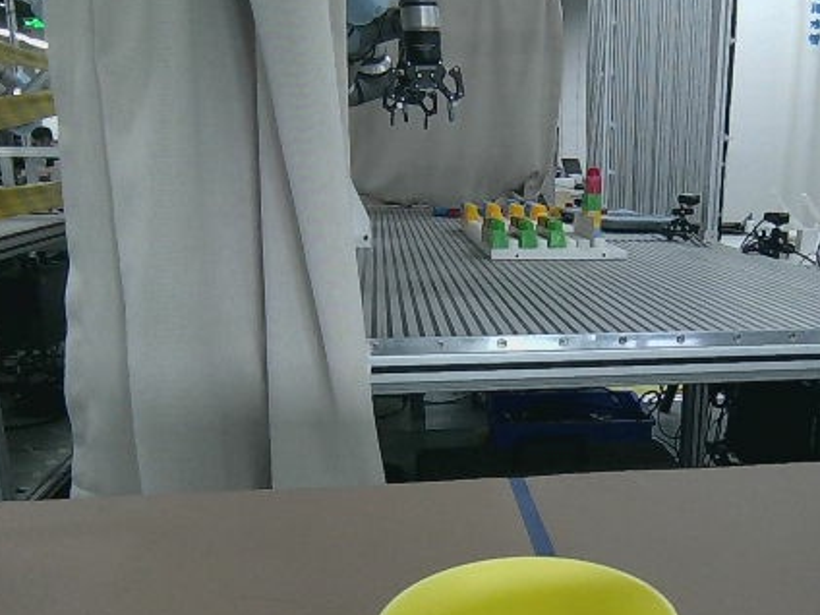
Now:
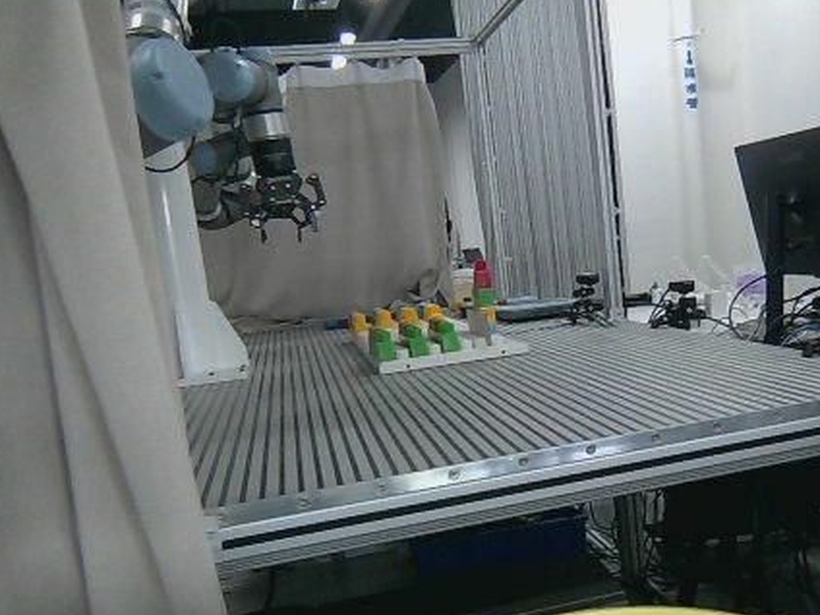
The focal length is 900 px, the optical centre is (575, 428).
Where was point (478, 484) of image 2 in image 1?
[582, 353]
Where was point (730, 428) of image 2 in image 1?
[803, 340]
